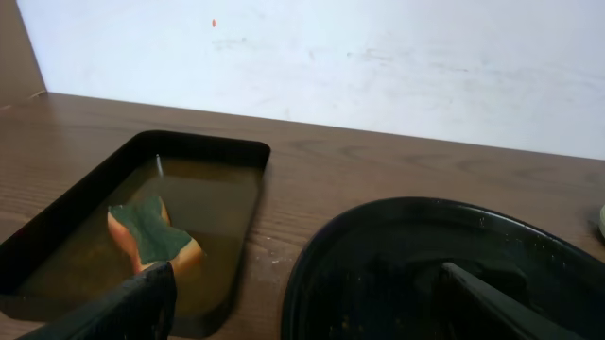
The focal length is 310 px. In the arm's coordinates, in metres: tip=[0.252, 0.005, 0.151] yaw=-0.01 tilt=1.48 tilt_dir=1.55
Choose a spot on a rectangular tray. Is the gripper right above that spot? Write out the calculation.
Rectangular tray: pixel (63, 263)
Going straight down, the gripper lands: below the image
Error right in the image ≈ -0.201 m
Error up in the image ≈ 0.126 m
Image right, in the arm's axes = (cos(yaw), sin(yaw)) = (cos(-0.01), sin(-0.01)) = (1.000, -0.010)
Image up, in the arm's axes = (-sin(yaw), cos(yaw)) = (0.010, 1.000)
Move = error right × image right + error up × image up = -0.201 × (1.000, -0.010) + 0.126 × (0.010, 1.000) = (-0.200, 0.128) m
Goal = tip + move = (0.252, 0.005) + (-0.200, 0.128) = (0.052, 0.133) m
Length of the move = √((-0.200)² + 0.128²) = 0.237 m
Lined up (within 0.02 m)? 0.237 ≥ 0.02, so no
